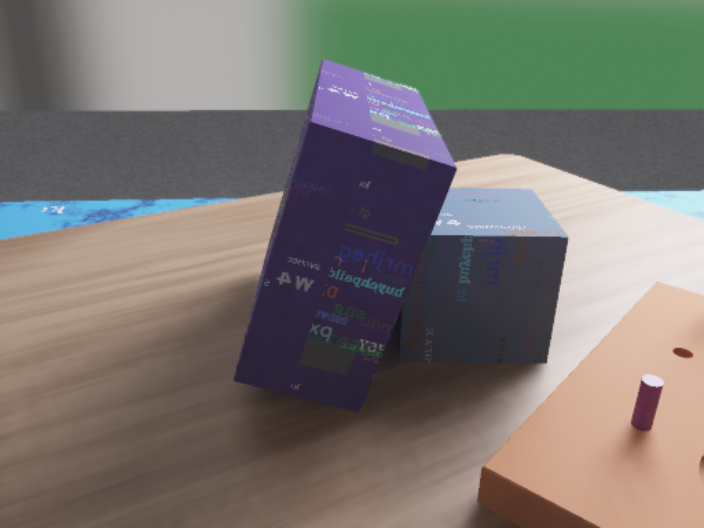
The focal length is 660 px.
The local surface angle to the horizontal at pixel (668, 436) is 0 deg.
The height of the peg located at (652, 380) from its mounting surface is 0.7 in.
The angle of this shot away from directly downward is 65 deg.
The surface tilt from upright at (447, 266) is 0 deg.
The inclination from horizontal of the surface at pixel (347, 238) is 90 deg.
